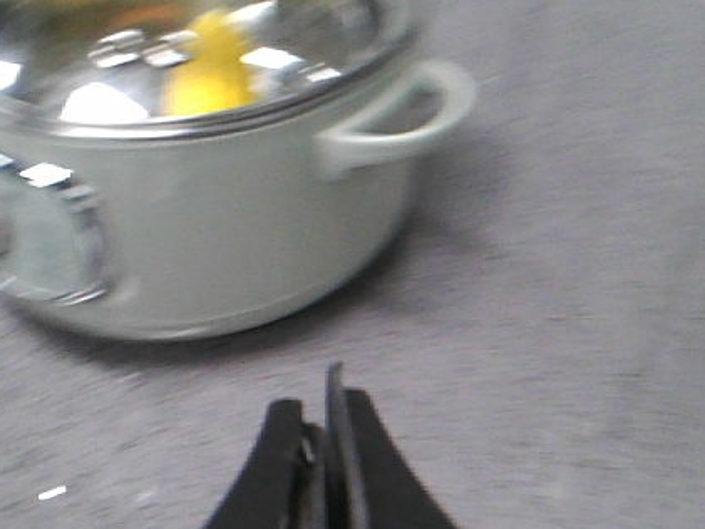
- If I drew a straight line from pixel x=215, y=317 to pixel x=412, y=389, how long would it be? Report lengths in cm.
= 10.0
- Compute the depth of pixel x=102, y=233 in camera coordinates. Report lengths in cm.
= 33.0
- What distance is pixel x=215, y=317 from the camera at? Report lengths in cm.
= 37.3
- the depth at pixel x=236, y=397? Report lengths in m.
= 0.388
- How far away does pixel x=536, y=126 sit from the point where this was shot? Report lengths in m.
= 0.550
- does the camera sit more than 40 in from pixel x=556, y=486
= nope
